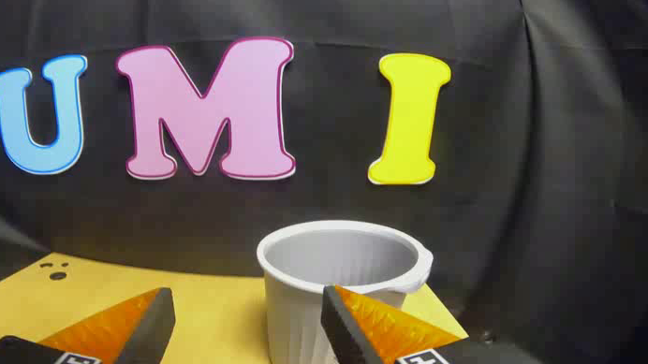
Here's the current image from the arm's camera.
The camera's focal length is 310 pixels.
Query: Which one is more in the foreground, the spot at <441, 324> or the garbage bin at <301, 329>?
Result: garbage bin at <301, 329>
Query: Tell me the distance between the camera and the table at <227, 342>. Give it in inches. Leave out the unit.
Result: 18.5
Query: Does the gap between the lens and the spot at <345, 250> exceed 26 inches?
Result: no
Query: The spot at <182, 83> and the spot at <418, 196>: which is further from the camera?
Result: spot at <418, 196>
